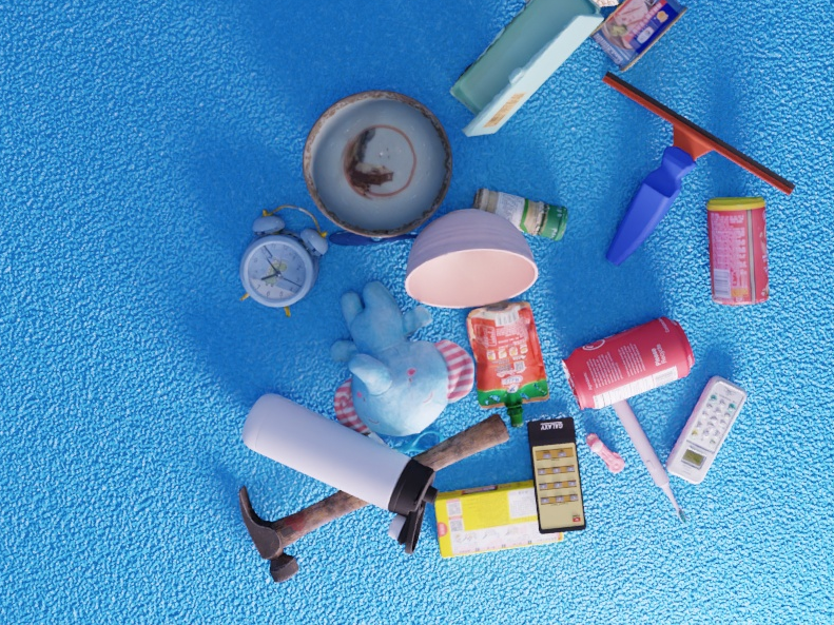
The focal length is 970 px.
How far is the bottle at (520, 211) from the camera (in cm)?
112.2
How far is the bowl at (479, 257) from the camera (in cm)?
108.6
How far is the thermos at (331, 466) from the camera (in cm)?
110.1
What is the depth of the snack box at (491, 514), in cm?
117.7
